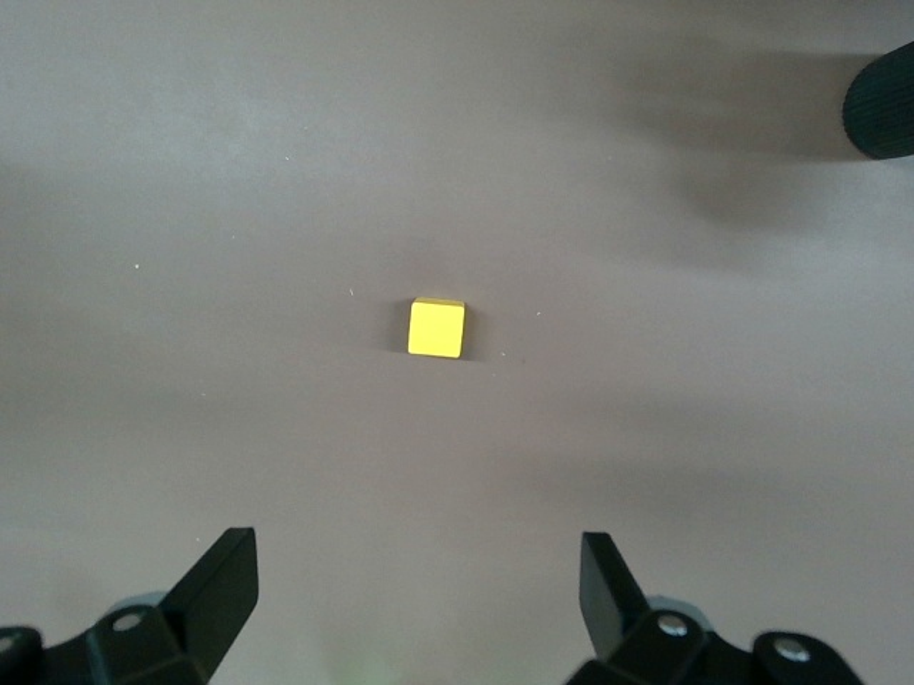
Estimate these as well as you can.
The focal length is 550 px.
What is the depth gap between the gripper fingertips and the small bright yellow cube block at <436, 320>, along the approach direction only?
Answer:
about 14.3 in
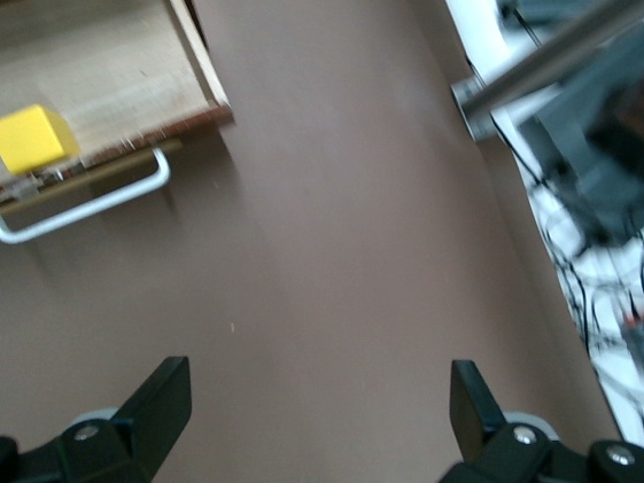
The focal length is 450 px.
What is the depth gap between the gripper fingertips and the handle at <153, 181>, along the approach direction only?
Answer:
about 13.0 in
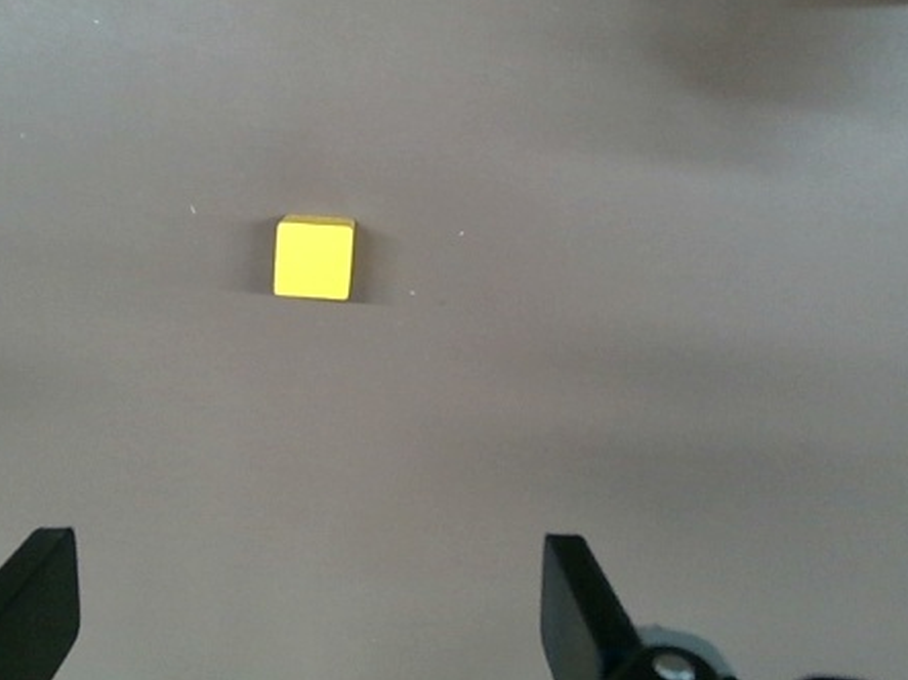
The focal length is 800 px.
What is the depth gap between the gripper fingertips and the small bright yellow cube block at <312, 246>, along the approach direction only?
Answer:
about 14.3 in
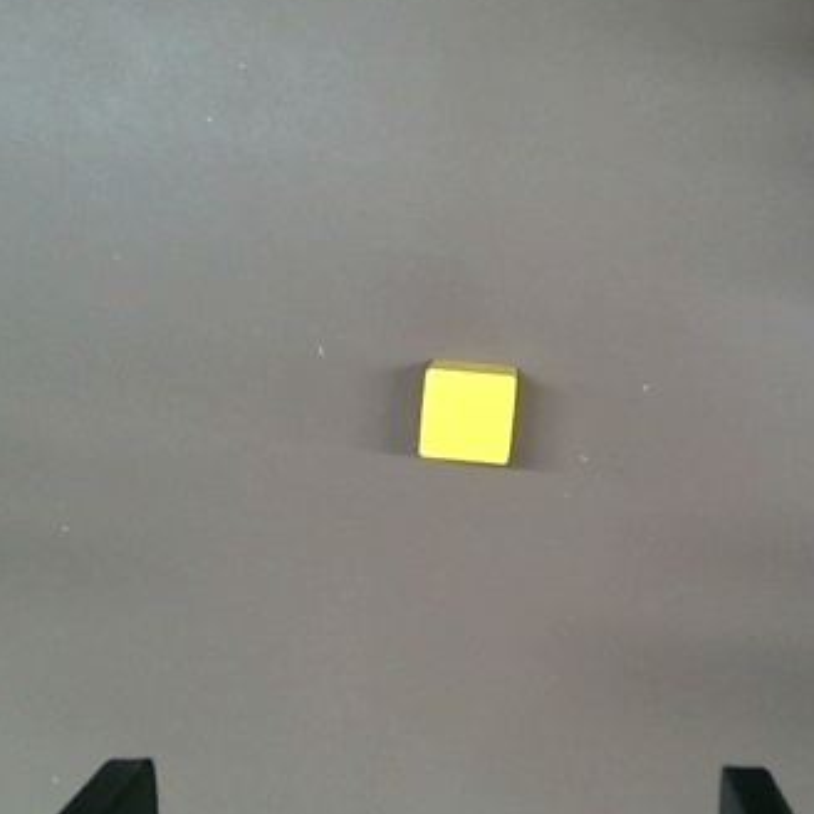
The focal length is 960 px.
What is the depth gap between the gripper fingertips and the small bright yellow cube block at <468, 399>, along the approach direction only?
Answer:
about 14.3 in
